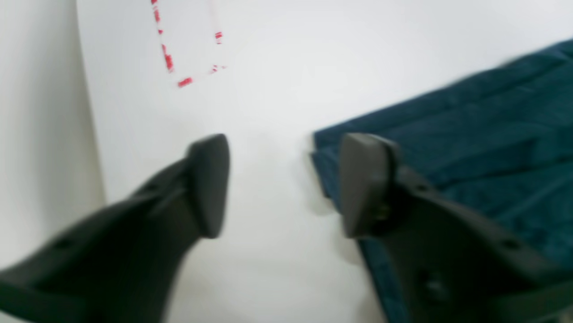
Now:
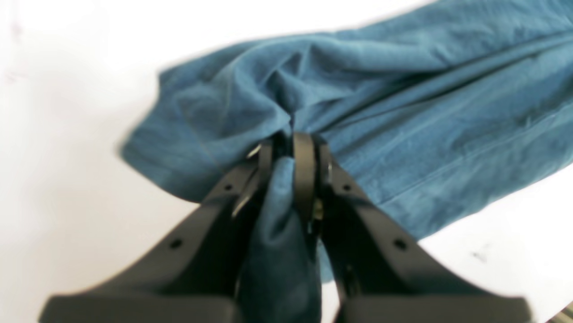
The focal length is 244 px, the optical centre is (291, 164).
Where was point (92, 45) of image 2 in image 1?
[265, 43]
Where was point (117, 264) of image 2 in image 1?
[267, 213]
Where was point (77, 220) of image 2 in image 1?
[241, 177]
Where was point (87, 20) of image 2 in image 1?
[262, 25]
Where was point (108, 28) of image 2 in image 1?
[277, 29]
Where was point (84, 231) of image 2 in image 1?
[245, 185]
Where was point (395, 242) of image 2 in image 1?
on the gripper
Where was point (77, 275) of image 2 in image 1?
[235, 220]
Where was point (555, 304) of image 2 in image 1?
out of view
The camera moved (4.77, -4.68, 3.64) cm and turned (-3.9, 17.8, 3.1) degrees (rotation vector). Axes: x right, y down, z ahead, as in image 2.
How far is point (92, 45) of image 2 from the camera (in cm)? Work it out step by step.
Match in image 1: (265, 43)
Lens distortion: small
With the camera's turn undone = (265, 43) rotated by (3.9, -17.8, -3.1) degrees = (172, 13)
Disparity in x = 172 − 92 = 80 px
Pixels from centre = 172 − 291 = -119 px
Depth = (focal length × move right − pixels from centre × move ahead) / disparity = (244 × 4.77 − (-119) × 3.64) / 80 = (1163.88 − (-433.16)) / 80 = 1597.04 / 80 = 20.0 cm
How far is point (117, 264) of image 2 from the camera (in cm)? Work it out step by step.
Match in image 1: (267, 213)
Lens distortion: small
With the camera's turn undone = (267, 213) rotated by (3.9, -17.8, -3.1) degrees = (189, 203)
Disparity in x = 189 − 117 = 72 px
Pixels from centre = 189 − 291 = -102 px
Depth = (focal length × move right − pixels from centre × move ahead) / disparity = (244 × 4.77 − (-102) × 3.64) / 72 = (1163.88 − (-371.28)) / 72 = 1535.16 / 72 = 21.3 cm
